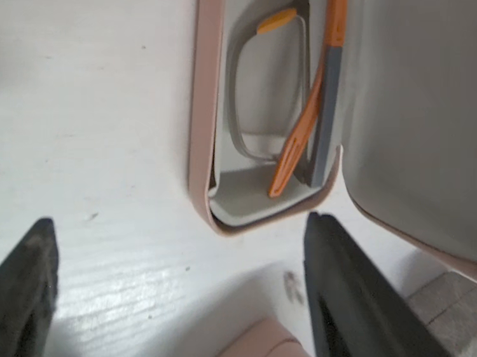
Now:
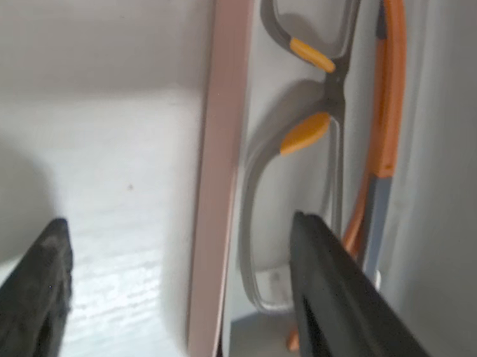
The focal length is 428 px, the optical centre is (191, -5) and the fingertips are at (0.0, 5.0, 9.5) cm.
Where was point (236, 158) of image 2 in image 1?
[221, 30]
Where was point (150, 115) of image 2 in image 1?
out of view
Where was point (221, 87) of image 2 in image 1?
out of view
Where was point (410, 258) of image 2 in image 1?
[365, 134]
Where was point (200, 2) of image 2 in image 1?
out of view
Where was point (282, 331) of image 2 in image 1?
[264, 184]
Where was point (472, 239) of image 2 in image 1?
[407, 102]
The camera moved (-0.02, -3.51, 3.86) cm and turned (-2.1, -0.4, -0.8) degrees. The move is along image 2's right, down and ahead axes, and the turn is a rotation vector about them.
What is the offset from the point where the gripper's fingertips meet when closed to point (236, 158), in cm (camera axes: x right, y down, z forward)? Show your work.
In image 1: (221, 30)
Lens distortion: small
Without the rotation = (221, 30) rotated by (2.1, 0.4, 0.8) degrees = (224, 15)
Disparity in y = 15 - 158 = -143 px
Pixels from centre = 15 - (-5) = 20 px
Depth = (focal length * move down - pixels from centre * move ahead) / disparity = (428 * (-3.51) - 20 * 3.86) / (-143) = (-1502.28 - 77.2) / (-143) = -1579.48 / (-143) = 11.0 cm
Right of the camera ~ 1.2 cm
Down from the camera ~ 3.9 cm
Offset = (right, down, depth) - fingertips = (1.2, 3.9, 11.0) - (0.0, 5.0, 9.5) = (1.2, -1.1, 1.5) cm
Between the fingers? no
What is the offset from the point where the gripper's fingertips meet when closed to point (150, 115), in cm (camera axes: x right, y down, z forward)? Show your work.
In image 1: out of view, so can't triangulate
Depth by eye ~ 11.1 cm
Right of the camera ~ -1.1 cm
Down from the camera ~ 2.9 cm
Offset = (right, down, depth) - fingertips = (-1.1, 2.9, 11.1) - (0.0, 5.0, 9.5) = (-1.1, -2.1, 1.6) cm
Between the fingers? no
